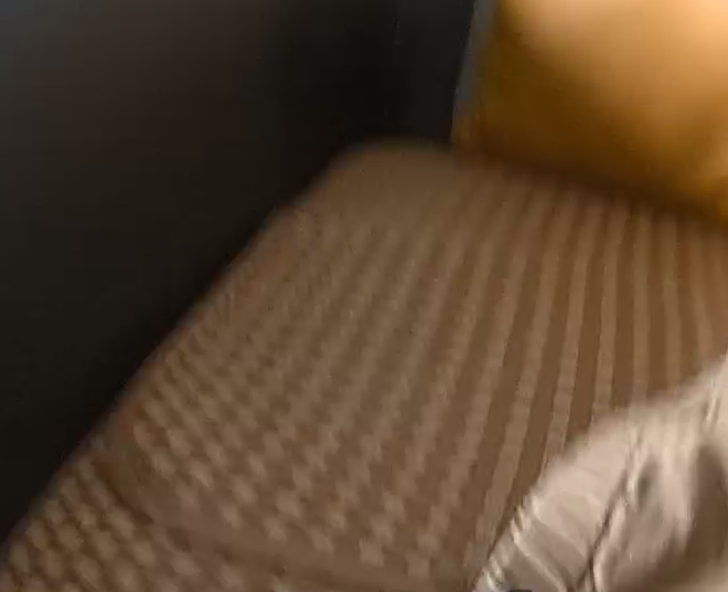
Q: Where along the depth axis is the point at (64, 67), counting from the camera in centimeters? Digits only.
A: 34.4
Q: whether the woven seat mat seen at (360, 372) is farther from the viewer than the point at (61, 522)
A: yep
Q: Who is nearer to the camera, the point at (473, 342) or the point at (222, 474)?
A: point at (222, 474)
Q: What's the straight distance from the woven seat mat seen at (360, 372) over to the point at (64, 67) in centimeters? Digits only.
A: 20.8
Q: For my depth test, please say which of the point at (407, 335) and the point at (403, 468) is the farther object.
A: point at (407, 335)
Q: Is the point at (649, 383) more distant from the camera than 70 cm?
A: nope
